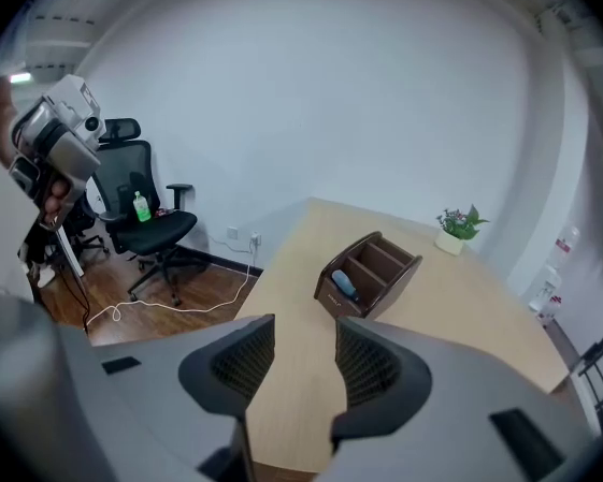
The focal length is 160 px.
* **the point at (x=159, y=253) depth (from camera):** 1.02 m.
* **the point at (x=241, y=275) depth:** 1.29 m.
* **d(the point at (x=159, y=253), the point at (x=188, y=279)):** 0.30 m.
* **the point at (x=199, y=172) camera distance:** 0.96 m.
* **the point at (x=190, y=279) z-depth:** 1.14 m.
* **Euclidean the point at (x=190, y=279)–the point at (x=209, y=213):** 0.55 m.
* **larger camera distance the point at (x=209, y=213) or the point at (x=269, y=193):** The point at (x=209, y=213).
* **the point at (x=188, y=279) range from camera:** 1.14 m.
